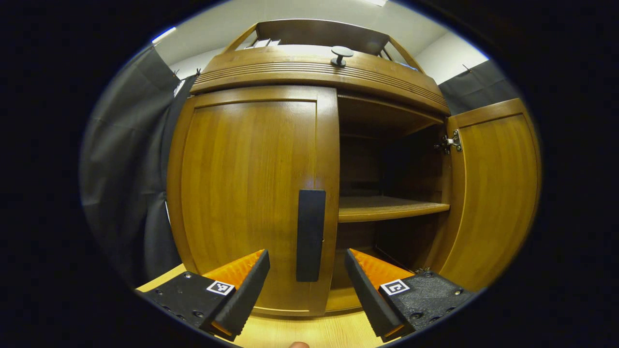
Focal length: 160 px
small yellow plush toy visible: no
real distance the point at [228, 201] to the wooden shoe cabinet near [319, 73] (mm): 264
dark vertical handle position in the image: [310, 234]
